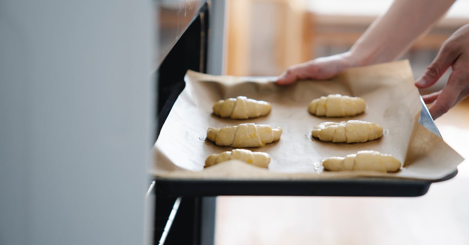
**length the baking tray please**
0.398 metres

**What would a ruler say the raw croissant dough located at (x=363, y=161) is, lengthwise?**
0.116 metres

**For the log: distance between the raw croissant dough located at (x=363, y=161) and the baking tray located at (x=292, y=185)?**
0.171 metres

